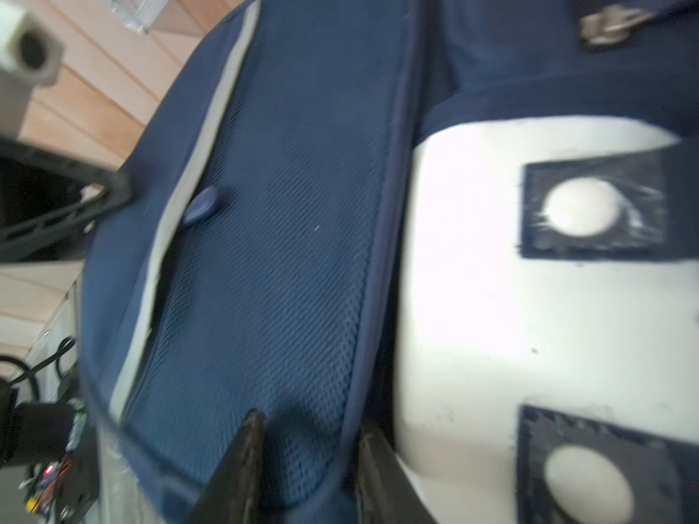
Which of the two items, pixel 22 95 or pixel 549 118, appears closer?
pixel 549 118

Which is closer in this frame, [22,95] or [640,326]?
[640,326]

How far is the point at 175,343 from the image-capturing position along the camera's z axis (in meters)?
0.118

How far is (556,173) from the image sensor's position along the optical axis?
9.0 cm

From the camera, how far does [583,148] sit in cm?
9.0

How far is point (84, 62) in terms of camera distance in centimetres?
38.5

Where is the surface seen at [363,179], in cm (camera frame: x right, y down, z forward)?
(0.4, -2.8, 10.5)

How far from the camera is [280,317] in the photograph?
0.103m

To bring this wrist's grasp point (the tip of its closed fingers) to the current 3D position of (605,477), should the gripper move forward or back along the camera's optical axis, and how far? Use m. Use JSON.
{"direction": "back", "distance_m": 0.024}

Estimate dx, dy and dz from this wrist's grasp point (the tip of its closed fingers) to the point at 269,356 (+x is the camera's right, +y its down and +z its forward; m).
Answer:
(-0.013, -0.018, 0.006)

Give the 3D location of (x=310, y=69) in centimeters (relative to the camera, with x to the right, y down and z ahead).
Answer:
(-2.0, -8.9, 14.2)

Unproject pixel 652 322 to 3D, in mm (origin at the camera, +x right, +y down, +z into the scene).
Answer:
(66, 12, 77)

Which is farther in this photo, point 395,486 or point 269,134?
point 269,134

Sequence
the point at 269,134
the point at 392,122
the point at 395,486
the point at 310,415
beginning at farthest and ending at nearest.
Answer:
the point at 269,134 > the point at 392,122 > the point at 310,415 > the point at 395,486

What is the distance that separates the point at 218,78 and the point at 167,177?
0.065m

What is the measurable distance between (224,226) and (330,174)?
0.057 m

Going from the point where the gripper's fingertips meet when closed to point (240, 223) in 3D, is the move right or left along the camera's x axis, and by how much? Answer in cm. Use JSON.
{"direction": "left", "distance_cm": 3.4}

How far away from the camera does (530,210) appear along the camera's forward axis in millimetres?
90

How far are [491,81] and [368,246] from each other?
67 mm

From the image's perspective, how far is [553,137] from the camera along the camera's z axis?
0.094 m

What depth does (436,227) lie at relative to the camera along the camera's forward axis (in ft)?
0.321

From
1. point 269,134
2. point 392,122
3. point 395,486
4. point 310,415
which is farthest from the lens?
point 269,134

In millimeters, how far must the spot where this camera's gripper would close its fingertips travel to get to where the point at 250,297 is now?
46

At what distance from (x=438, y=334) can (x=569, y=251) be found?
0.038 m

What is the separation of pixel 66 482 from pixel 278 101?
0.440 m

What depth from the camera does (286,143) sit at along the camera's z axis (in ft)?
0.424

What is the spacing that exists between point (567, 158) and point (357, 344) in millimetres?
76
